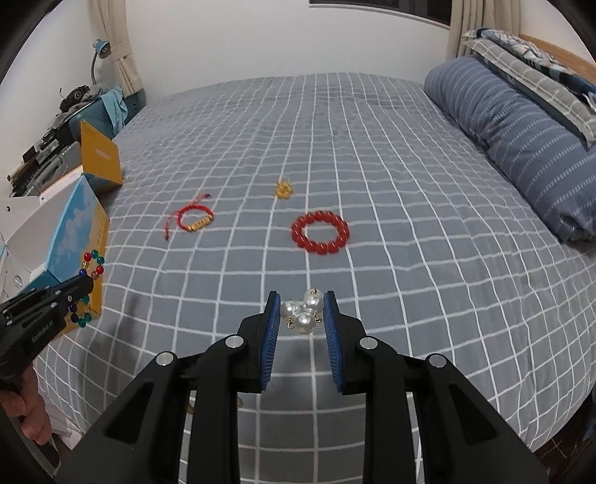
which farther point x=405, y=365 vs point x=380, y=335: point x=380, y=335
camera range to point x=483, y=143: 18.9 in
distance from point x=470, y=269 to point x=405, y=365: 10.0 in
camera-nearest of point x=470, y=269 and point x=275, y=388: point x=275, y=388
